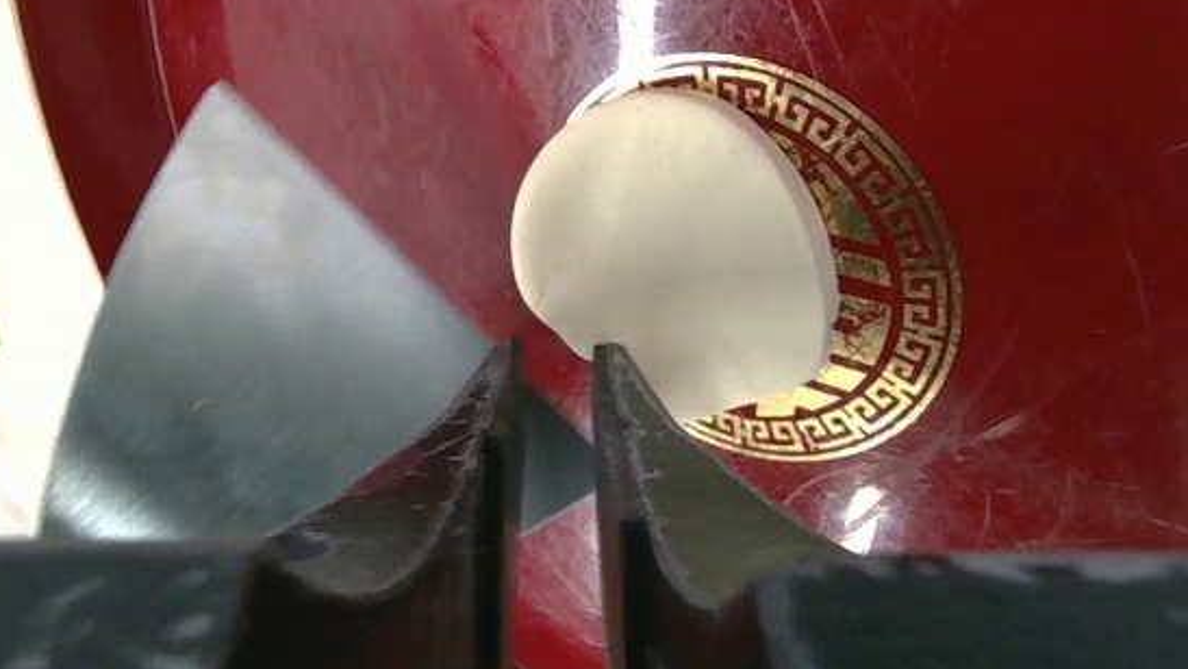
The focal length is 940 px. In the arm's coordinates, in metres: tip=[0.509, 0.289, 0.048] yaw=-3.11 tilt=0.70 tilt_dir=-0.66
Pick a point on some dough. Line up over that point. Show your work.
Dough: at (670, 235)
Where the gripper would land: (622, 307)
Offset right in the image ≈ 0.014 m
Offset up in the image ≈ 0.022 m
Image right, in the arm's axes = (cos(yaw), sin(yaw)) = (cos(-3.11), sin(-3.11)) = (-1.000, -0.032)
Image up, in the arm's axes = (-sin(yaw), cos(yaw)) = (0.032, -1.000)
Move = offset right · image right + offset up · image up = 0.014 · (-1.000, -0.032) + 0.022 · (0.032, -1.000) = (-0.013, -0.022) m
New position = tip + move = (0.509, 0.289) + (-0.013, -0.022) = (0.496, 0.267) m
Distance to move = √((-0.013)² + (-0.022)²) = 0.026 m
Already lined up (within 0.02 m)? 0.026 ≥ 0.02, so no
